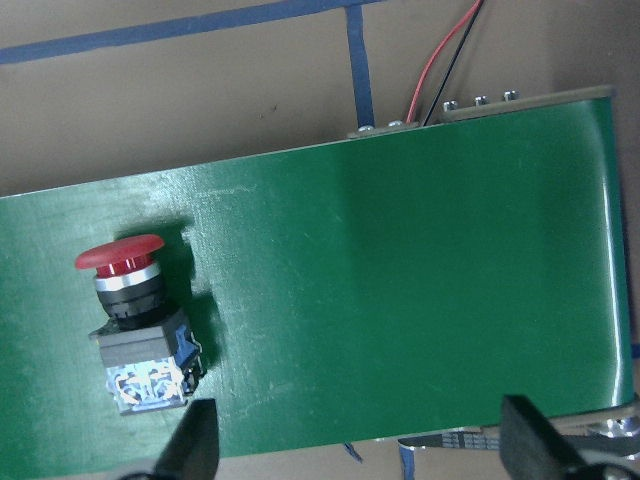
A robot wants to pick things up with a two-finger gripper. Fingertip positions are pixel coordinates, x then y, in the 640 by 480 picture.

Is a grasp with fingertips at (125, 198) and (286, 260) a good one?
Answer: No

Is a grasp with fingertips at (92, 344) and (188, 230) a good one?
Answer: Yes

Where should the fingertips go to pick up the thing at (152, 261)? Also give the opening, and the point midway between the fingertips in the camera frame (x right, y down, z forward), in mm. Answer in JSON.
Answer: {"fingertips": [[81, 309], [188, 275]], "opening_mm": 58, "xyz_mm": [-93, 26, 231]}

